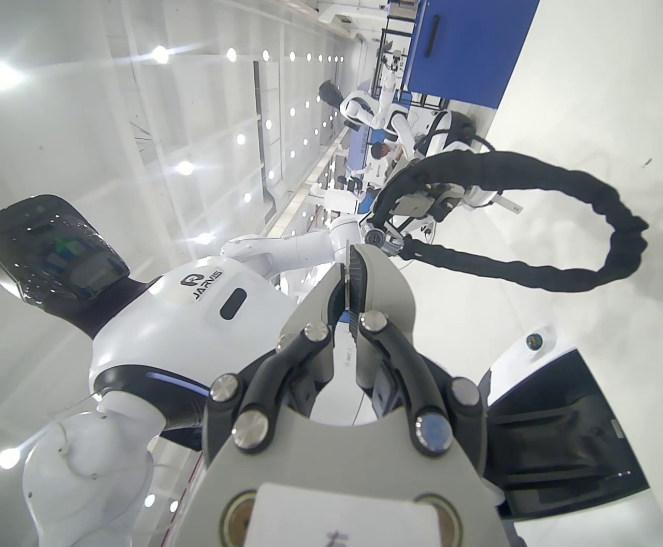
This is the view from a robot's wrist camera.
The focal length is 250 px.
Report the depth value at the thin metal key at pixel [346, 274].
[a] 2.3 inches [b] 4.7 inches
-> [b]
What's the range from the camera to point [104, 132]?
[a] 100.0 inches [b] 66.3 inches [c] 43.9 inches [d] 29.1 inches
-> [a]
Distance of point [560, 216] relative to the thin metal key at pixel [346, 274]?
[a] 28.2 inches [b] 9.7 inches [c] 16.5 inches
-> [c]
Compute the depth of point [167, 28] in camera coordinates.
[a] 112.7 inches [b] 56.4 inches [c] 225.0 inches
-> [a]
Which is the more distant of point [560, 216] and point [505, 176]?
[a] point [505, 176] [b] point [560, 216]
-> [b]
delta depth point [485, 115] vs point [461, 92]?
[a] 201.0 inches [b] 26.6 inches [c] 102.4 inches [d] 52.1 inches
-> [d]
Would you say point [512, 381] sits under 40 inches away from the camera?
[a] No [b] Yes
-> [b]
